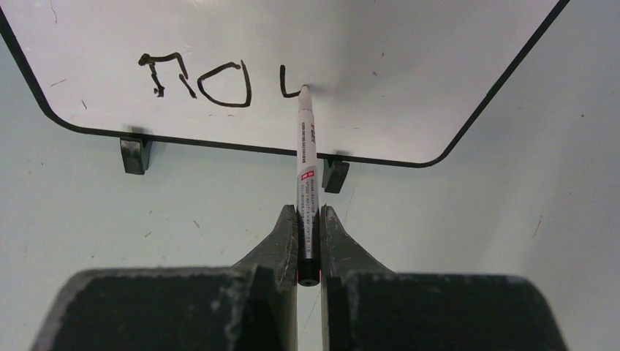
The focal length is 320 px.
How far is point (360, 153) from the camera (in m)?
0.257
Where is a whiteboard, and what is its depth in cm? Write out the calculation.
Position in the image: (186, 71)
Edges: (29, 83), (501, 83)
Span in pixels = 501 - 29 = 472 px
Actual span ≈ 29.5 cm
Depth = focal length × actual span / span in pixels = 320 × 29.5 / 472 = 20.0 cm
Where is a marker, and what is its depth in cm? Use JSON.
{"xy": [308, 259], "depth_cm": 8.4}
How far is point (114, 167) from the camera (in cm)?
24.2
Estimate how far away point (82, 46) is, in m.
0.174
